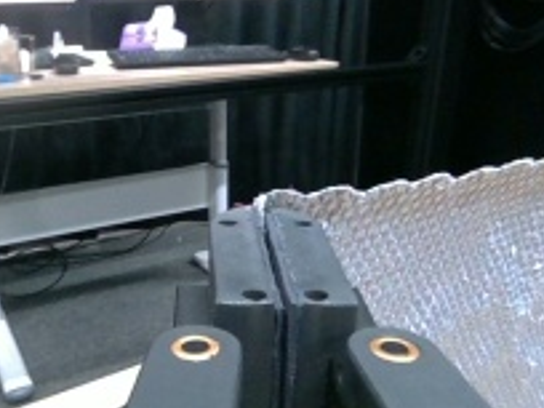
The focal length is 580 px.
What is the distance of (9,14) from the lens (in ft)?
5.21

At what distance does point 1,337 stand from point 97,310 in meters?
0.30

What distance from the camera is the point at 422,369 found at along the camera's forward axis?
0.231 ft

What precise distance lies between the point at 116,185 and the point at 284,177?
1009 millimetres

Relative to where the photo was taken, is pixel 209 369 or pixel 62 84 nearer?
pixel 209 369

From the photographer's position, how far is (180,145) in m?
2.16

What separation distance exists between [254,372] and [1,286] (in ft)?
6.29

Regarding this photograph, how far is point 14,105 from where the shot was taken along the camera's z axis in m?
0.93

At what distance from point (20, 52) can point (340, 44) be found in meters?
1.66

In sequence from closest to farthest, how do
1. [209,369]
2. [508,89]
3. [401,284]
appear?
[209,369] < [401,284] < [508,89]

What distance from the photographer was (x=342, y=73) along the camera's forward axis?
1323 mm

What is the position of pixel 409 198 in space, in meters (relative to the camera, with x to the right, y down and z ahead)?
(0.042, -0.001, 0.185)

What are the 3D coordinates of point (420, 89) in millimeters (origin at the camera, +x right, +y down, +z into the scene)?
(359, -282, 1490)

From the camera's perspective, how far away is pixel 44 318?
5.341 feet

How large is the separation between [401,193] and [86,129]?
6.254ft

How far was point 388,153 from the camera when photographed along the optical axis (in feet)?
5.10

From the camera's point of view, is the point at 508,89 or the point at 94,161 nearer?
the point at 508,89

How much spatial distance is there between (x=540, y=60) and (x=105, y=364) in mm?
1281

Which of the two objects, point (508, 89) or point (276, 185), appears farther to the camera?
point (276, 185)

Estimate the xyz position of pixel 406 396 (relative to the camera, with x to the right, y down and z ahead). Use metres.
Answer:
(0.015, 0.021, 0.066)

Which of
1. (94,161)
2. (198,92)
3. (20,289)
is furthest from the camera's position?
(94,161)

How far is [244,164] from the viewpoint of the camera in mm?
2399

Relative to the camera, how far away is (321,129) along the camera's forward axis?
2.58 meters
